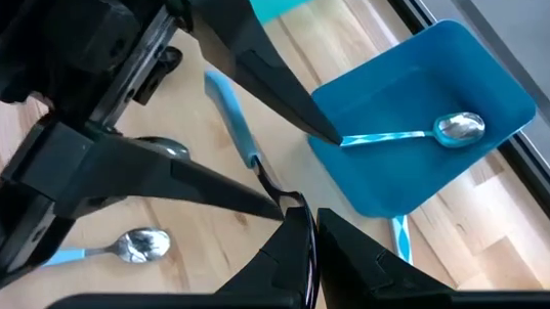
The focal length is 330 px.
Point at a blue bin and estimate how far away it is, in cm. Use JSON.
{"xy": [437, 77], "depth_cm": 36.8}
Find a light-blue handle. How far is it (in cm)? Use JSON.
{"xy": [67, 254], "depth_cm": 27.7}
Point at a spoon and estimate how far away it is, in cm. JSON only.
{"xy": [458, 129], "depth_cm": 33.5}
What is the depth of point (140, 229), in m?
0.289
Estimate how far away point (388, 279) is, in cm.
6.2
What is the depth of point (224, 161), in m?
0.323
